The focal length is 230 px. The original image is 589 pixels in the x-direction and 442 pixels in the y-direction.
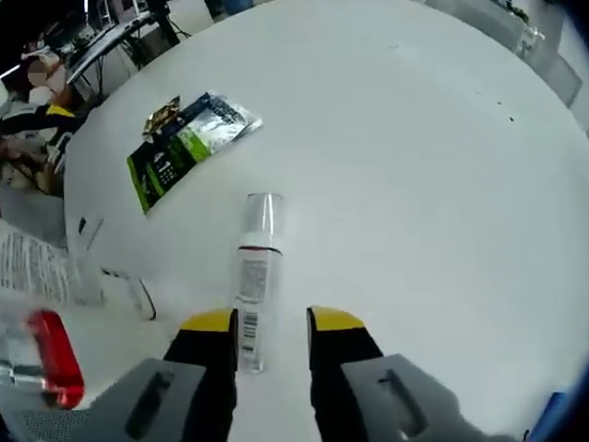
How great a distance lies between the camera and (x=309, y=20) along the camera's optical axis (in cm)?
33.1

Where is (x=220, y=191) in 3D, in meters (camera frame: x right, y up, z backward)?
(-0.066, 0.026, -0.194)

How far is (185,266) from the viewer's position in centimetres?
17.1

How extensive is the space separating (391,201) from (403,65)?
23.2cm

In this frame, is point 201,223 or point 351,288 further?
point 201,223

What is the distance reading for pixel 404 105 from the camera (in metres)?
0.210

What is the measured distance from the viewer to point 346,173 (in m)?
0.185

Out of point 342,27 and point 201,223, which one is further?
point 342,27

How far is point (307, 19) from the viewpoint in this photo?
1.096ft

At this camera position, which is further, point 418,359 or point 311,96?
point 311,96

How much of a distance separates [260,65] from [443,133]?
0.853 ft

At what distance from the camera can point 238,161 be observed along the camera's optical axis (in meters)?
0.203

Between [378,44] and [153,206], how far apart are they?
1.340ft

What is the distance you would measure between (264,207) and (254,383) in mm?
134

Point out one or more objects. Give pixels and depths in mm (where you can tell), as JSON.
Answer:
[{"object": "clear cap", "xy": [265, 214]}, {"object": "wide round white table", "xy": [447, 145], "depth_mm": 184}]

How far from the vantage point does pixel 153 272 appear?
17.2 centimetres

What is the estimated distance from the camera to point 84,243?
195 mm

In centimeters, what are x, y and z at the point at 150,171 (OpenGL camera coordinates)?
(-16.5, 5.6, -21.6)
